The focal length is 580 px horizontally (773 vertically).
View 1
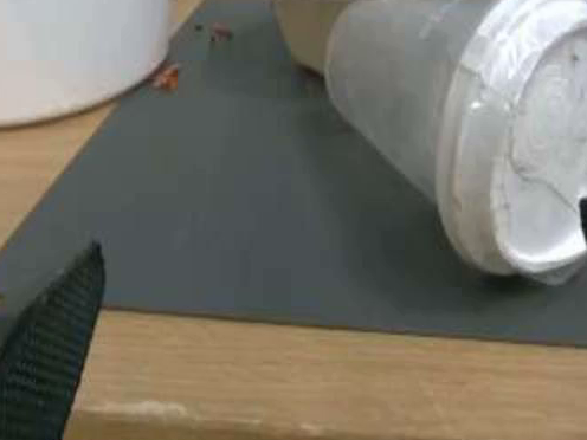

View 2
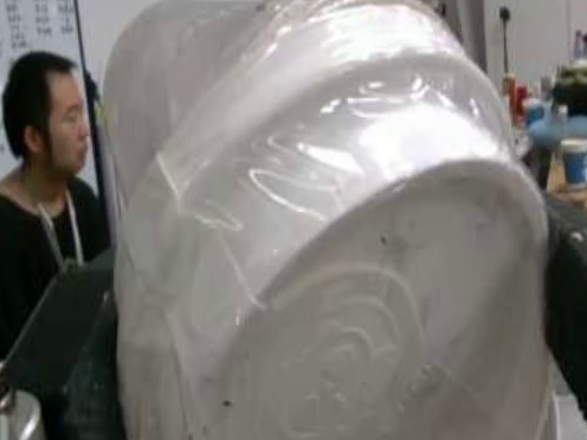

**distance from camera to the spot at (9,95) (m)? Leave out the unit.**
1.570

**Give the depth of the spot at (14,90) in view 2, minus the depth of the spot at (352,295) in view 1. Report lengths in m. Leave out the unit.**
1.324

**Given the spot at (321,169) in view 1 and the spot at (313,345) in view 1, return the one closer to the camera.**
spot at (313,345) in view 1

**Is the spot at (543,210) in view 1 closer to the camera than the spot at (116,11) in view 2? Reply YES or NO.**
YES

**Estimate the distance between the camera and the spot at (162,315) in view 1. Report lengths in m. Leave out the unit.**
0.235

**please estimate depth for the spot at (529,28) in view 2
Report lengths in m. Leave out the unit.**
5.535

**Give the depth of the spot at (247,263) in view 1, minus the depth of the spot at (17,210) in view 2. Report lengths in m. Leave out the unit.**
-1.382

